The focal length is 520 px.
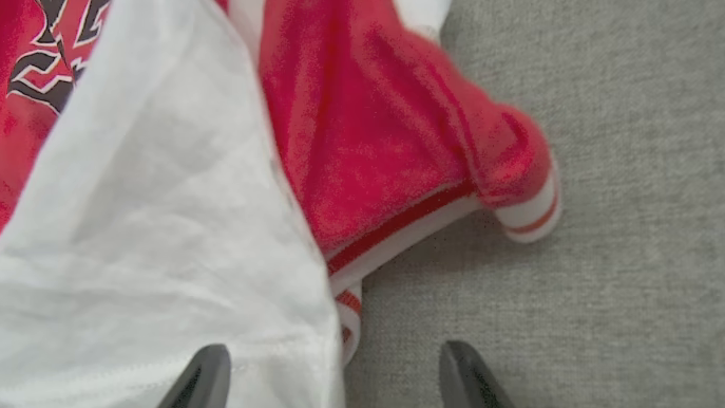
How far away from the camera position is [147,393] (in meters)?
0.122

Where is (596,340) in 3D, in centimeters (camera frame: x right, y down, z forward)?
(4.2, 2.5, 9.4)

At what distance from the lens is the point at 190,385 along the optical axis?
8.3 cm

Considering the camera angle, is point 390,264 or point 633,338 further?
point 390,264

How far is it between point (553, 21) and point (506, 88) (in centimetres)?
2.1

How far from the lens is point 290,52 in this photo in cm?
11.2

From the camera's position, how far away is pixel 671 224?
9.8 cm

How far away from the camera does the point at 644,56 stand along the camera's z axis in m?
0.118

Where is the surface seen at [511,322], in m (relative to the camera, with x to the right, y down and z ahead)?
(0.029, 0.024, 0.103)

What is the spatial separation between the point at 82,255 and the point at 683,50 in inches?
5.44

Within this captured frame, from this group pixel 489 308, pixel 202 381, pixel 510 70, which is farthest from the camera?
pixel 510 70

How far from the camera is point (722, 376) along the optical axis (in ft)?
0.273

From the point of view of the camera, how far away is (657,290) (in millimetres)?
93

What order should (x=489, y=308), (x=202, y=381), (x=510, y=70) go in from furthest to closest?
(x=510, y=70) > (x=489, y=308) > (x=202, y=381)

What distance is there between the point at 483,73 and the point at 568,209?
0.045 meters

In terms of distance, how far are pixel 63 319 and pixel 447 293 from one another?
0.299 ft

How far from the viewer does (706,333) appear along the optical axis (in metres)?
0.087

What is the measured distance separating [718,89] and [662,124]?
0.011 m

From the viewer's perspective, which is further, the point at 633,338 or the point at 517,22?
the point at 517,22

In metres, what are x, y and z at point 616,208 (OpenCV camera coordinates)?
(0.049, 0.001, 0.104)

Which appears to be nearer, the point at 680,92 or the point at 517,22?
the point at 680,92

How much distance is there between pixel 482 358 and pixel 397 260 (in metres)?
0.036

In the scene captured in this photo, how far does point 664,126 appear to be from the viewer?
108 mm
